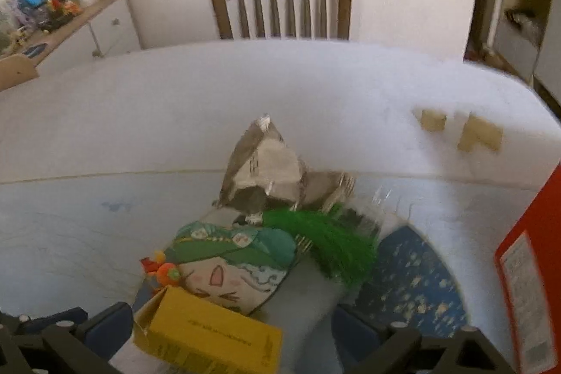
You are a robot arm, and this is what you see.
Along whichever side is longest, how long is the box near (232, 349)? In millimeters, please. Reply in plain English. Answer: At its longest, the box near (232, 349) measures roughly 79 mm.
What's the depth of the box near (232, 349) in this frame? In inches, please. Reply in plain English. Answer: The distance between the lens and the box near (232, 349) is 6 in.
